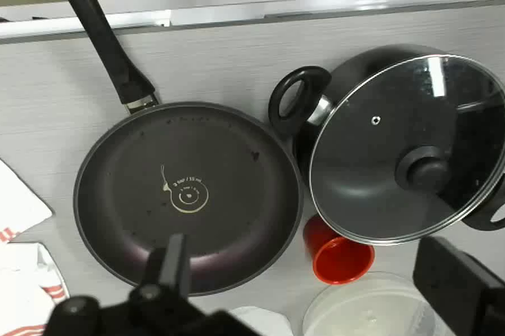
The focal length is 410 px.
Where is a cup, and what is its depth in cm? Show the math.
Location: (342, 257)
Edge pixels: (304, 239), (364, 273)
Size in the image = sqrt((364 - 304)**2 + (273 - 239)**2) = 69 px
Physical size ~ 10.6 cm
Distance from the camera = focal length * physical size / size in the image = 410 * 10.6 / 69 = 63.0 cm
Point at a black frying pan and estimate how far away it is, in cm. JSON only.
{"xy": [187, 172], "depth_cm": 60.8}
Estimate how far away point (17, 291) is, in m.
0.683
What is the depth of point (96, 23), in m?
0.451
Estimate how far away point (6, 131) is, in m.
0.552
